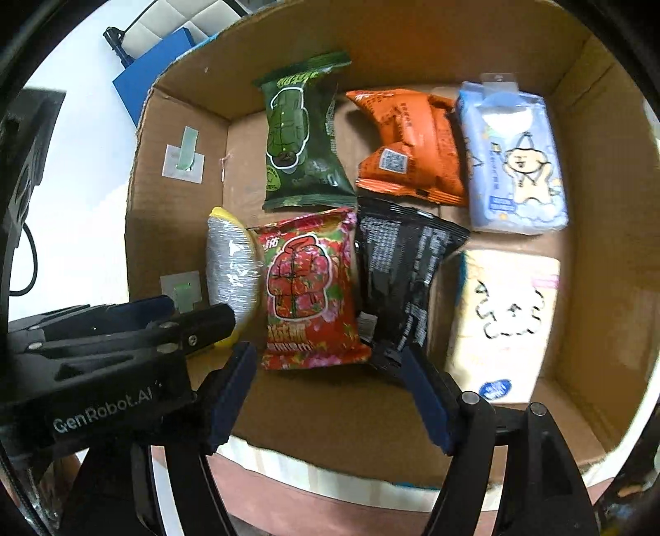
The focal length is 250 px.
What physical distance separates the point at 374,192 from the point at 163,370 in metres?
0.16

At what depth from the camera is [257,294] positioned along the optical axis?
0.20 metres

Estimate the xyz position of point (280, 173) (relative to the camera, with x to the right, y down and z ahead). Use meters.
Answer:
(-0.034, -0.080, 0.169)

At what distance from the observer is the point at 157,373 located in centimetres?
6.2

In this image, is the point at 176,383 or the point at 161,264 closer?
the point at 176,383

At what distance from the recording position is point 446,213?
159 millimetres

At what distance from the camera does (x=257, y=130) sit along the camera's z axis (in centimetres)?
19.7

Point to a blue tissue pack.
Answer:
(515, 165)

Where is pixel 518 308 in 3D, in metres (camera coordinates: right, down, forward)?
(0.109, 0.013, 0.115)

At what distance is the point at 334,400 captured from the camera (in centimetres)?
15.4

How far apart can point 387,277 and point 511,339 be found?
8.8cm

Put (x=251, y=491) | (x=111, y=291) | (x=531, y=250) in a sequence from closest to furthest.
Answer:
(x=531, y=250) < (x=251, y=491) < (x=111, y=291)

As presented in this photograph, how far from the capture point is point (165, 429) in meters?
0.06

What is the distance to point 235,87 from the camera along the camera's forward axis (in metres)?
0.16

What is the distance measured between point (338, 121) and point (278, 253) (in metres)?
0.12

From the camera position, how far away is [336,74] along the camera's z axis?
134 millimetres

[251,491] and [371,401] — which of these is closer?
[371,401]

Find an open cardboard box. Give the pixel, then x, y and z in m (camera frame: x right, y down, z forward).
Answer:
(173, 231), at (-0.131, -0.045, 0.183)

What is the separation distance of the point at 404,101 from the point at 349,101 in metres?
0.07
